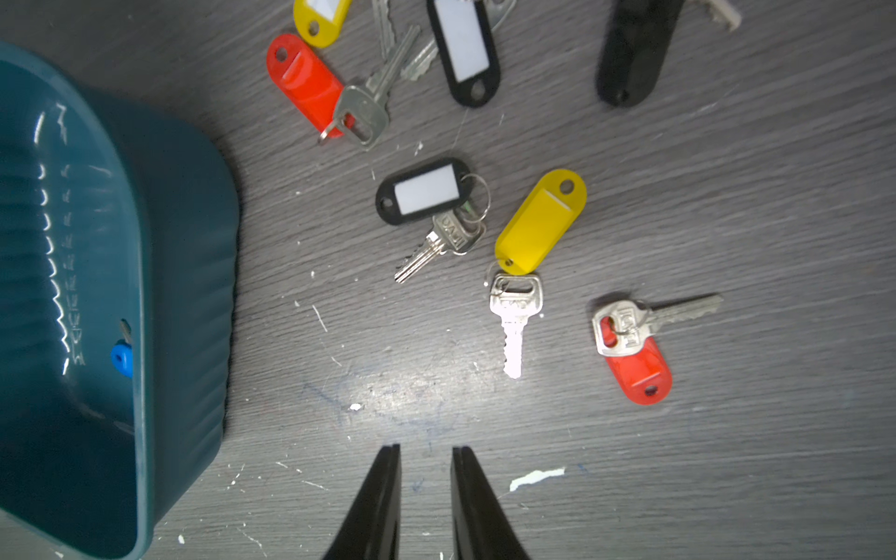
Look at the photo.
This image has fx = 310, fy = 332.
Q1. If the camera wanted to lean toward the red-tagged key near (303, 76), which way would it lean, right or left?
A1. Left

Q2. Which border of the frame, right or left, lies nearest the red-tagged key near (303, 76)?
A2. Left

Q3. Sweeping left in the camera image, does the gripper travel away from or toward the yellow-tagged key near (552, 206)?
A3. Away from

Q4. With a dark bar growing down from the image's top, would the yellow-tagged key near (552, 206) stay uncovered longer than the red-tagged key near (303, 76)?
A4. Yes

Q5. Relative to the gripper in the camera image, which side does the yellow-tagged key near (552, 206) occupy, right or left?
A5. Right

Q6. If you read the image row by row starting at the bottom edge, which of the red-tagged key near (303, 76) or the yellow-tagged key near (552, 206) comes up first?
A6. The yellow-tagged key

